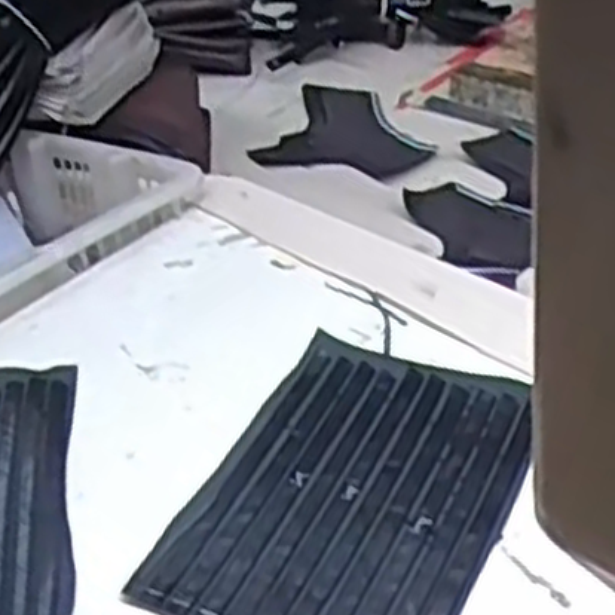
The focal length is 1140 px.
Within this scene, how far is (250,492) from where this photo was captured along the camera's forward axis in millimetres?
566

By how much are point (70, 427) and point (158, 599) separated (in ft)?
0.431

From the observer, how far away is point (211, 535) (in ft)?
1.791

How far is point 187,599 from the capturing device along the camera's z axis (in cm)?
51.4

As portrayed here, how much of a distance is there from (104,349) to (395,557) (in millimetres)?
219

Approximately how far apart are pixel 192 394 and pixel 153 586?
14.0 centimetres

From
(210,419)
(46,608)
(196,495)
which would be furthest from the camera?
(210,419)

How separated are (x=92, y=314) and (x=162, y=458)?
0.399 feet

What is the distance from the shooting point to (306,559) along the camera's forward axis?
0.532 meters

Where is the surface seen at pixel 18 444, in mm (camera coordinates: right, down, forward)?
(-153, 73, 591)

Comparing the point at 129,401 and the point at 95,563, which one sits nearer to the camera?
the point at 95,563

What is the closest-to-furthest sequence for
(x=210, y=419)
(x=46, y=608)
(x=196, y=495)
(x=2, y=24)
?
(x=46, y=608)
(x=196, y=495)
(x=210, y=419)
(x=2, y=24)

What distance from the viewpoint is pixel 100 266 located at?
710 mm

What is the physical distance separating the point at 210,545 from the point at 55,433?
118mm

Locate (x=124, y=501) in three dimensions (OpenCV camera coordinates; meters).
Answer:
(-0.093, 0.098, 0.566)

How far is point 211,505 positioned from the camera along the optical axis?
0.562 m

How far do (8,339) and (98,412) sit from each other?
89mm

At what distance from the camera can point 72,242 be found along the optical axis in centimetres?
71.5

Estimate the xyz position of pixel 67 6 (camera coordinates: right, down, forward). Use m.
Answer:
(-0.184, -0.230, 0.869)

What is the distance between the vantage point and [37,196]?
89.4 centimetres

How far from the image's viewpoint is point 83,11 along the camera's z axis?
883 mm

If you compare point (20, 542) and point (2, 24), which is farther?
point (2, 24)

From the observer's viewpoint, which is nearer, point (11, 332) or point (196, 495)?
point (196, 495)
